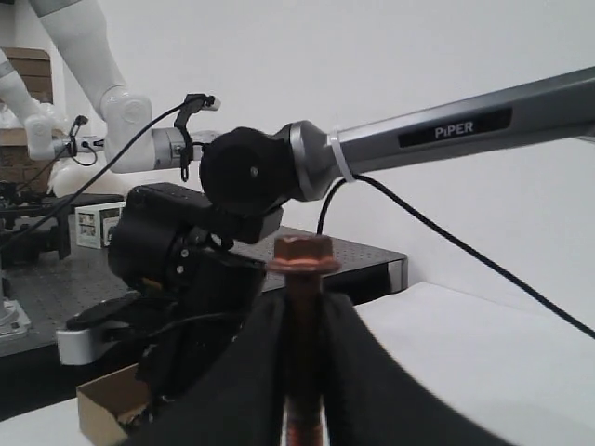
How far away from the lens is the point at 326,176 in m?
0.365

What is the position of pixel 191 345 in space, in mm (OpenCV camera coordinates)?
(-78, 103, 334)

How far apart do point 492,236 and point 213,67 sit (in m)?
1.071

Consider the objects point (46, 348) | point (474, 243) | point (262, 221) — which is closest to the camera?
point (262, 221)

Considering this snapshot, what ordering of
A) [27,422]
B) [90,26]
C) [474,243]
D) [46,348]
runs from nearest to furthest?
[27,422]
[46,348]
[90,26]
[474,243]

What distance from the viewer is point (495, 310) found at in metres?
0.831

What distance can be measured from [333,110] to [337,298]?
1.056 meters

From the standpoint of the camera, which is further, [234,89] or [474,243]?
[234,89]

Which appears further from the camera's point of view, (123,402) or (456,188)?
(456,188)

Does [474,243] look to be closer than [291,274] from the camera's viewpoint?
No

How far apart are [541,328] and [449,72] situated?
0.484 metres

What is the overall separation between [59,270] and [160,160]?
0.319 metres

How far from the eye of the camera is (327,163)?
36.1cm

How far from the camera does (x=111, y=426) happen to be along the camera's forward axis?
435 mm

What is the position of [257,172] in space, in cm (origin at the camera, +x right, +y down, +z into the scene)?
(-3.0, -2.4, 34.7)

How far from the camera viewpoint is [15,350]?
565 mm

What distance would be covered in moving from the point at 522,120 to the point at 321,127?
885 millimetres

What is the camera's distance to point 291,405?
0.369ft

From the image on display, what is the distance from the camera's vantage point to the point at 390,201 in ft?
3.414

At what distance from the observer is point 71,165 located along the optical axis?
2.149 m

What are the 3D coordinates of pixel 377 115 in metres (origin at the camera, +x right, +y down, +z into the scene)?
(0.179, -0.197, 1.031)

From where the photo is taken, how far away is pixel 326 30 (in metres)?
1.111

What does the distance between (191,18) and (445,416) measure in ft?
5.677
